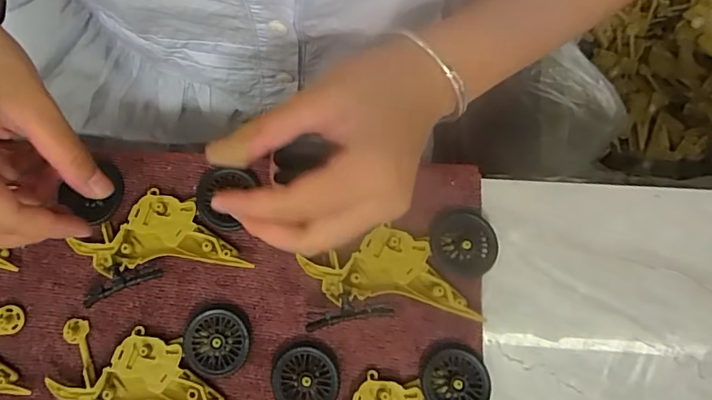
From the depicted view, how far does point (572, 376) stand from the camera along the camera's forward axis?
325 millimetres

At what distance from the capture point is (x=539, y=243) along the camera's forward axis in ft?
1.086

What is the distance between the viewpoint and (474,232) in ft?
1.031

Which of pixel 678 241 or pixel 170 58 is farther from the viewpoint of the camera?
pixel 678 241

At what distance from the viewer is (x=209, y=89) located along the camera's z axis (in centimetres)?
34.4

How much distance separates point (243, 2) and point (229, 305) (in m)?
0.171

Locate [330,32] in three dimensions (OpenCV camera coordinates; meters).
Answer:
(-0.015, -0.092, 0.268)

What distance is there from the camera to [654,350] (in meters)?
0.331

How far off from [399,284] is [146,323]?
0.149m

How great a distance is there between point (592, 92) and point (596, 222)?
164 mm

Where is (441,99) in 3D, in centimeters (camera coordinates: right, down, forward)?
(4.0, -5.0, 25.3)

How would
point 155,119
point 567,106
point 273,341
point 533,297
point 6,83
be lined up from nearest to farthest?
point 6,83, point 273,341, point 533,297, point 155,119, point 567,106

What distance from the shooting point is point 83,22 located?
33.6 cm

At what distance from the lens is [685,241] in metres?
0.342

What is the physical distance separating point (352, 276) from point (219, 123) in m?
0.162

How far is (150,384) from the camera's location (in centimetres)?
27.5

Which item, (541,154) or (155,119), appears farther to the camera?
(541,154)

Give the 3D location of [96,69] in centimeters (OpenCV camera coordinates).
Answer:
(-20.0, -10.0, 35.1)

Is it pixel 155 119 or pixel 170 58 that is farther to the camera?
pixel 155 119

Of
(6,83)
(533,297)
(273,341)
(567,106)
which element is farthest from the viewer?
(567,106)

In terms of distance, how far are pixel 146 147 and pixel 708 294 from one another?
38.3 centimetres

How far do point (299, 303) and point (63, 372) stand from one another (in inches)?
5.60

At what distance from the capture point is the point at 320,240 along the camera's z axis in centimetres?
23.4
